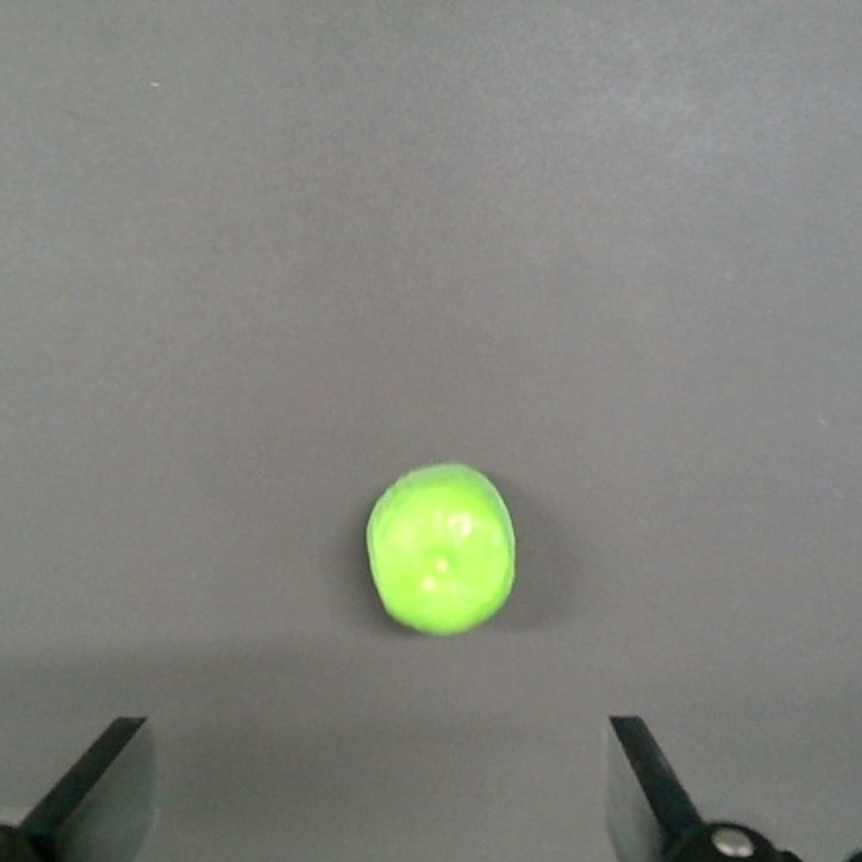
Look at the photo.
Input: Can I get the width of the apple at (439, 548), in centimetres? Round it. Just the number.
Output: 7
